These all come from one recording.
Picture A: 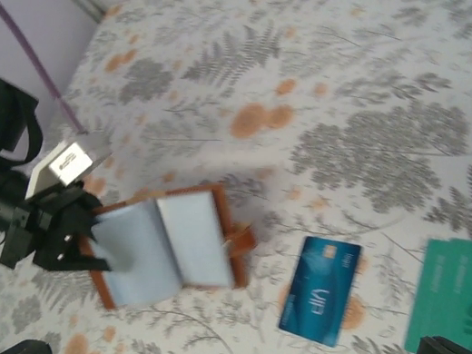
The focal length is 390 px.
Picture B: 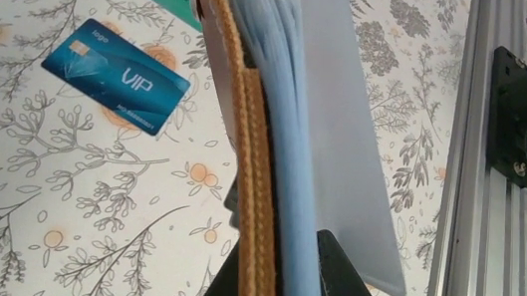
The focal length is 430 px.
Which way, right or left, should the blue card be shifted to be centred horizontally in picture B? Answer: right
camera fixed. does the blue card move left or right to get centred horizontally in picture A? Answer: left
